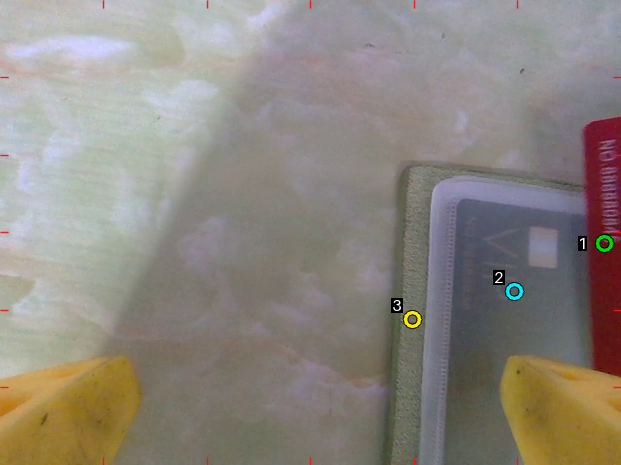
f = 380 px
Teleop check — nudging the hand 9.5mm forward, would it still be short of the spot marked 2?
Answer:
Yes.
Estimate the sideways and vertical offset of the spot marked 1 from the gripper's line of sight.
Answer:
Right by 81mm, up by 18mm.
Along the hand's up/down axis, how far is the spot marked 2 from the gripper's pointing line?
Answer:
Up by 2mm.
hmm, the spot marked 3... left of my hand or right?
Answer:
Right.
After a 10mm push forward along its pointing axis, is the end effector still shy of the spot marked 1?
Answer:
Yes.
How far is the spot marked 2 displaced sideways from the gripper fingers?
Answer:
Right by 59mm.
